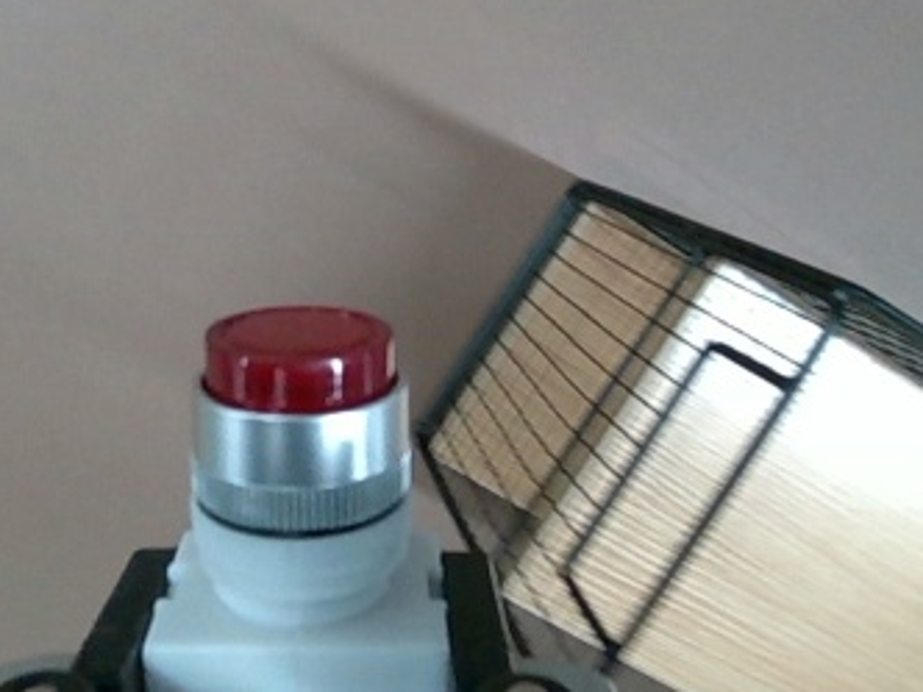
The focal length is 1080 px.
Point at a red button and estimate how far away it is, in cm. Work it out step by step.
Pixel: (296, 357)
Opposite edges: (207, 359), (393, 359)
Span in the image = 393 - 207 = 186 px
True span ≈ 2.3 cm
Distance from the camera = focal length · true span / span in the image = 1080 · 2.3 / 186 = 13.4 cm
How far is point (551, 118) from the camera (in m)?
0.538
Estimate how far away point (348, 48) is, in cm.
52.0
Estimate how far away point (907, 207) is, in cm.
56.8
